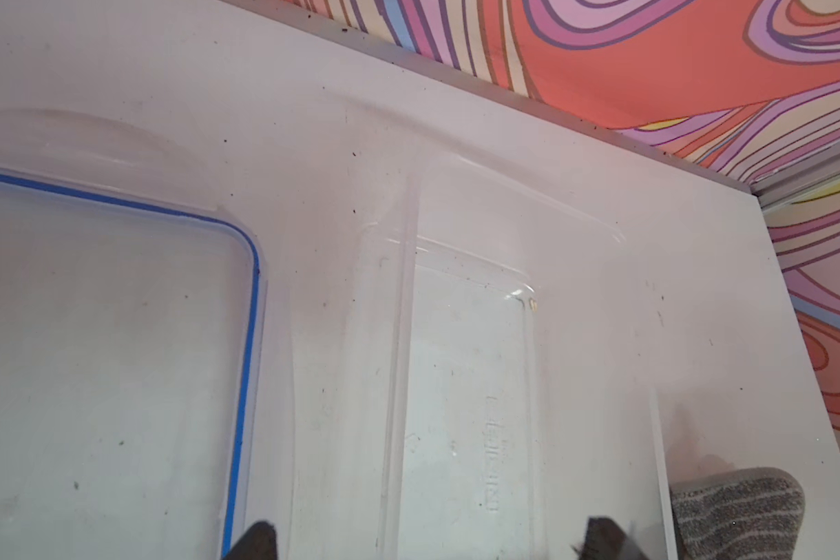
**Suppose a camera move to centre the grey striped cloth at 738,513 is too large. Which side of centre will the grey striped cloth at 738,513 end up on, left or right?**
left

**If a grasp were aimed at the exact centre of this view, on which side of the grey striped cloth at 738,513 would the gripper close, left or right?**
left

